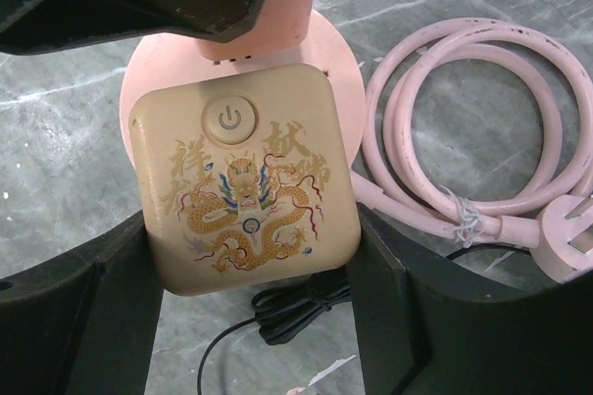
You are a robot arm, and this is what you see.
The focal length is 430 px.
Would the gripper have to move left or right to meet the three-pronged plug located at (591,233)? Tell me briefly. Right, judging by the image.
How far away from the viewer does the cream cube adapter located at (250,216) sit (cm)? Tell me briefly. Around 11.1 centimetres.
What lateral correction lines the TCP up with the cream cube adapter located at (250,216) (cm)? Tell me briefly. Just about 0.1 centimetres left.
